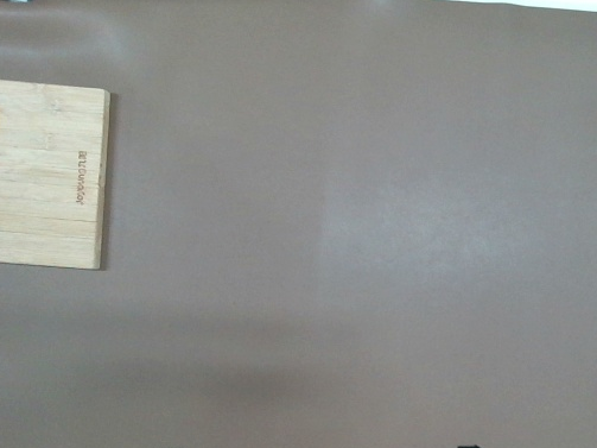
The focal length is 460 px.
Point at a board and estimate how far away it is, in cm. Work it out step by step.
Position in the image: (38, 134)
Opposite edges: (30, 263), (41, 83)
Apparent span = sqrt((41 - 30)^2 + (263 - 83)^2) = 180 px
Real span ≈ 23.5 cm
Distance = focal length * real span / apparent span = 460 * 23.5 / 180 = 60.1 cm
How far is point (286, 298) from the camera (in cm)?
62.8
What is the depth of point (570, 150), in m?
0.62
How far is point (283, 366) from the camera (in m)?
0.63
